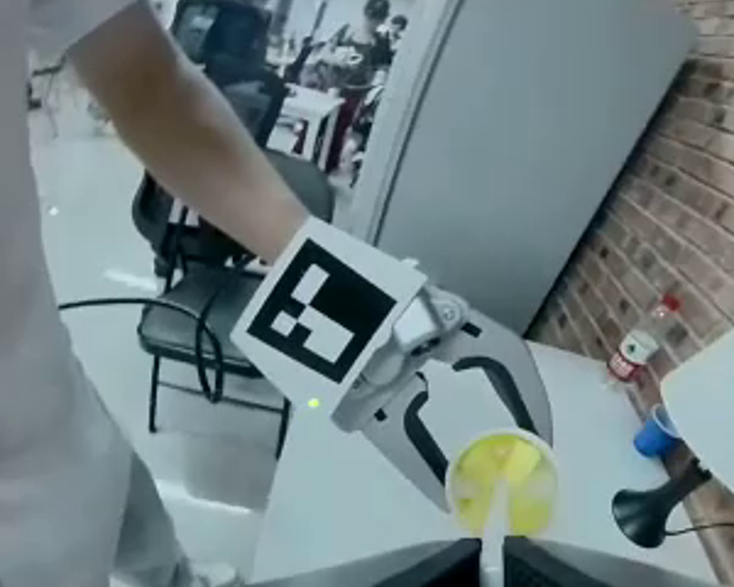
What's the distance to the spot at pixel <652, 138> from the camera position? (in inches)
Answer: 28.5in
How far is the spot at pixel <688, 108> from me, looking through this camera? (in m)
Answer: 0.609m
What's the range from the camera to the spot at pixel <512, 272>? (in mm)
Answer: 923mm
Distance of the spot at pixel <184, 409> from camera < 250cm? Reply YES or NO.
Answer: YES
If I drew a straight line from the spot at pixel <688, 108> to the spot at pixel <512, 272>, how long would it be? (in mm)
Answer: 600mm
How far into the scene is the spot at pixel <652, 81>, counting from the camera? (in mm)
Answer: 626mm
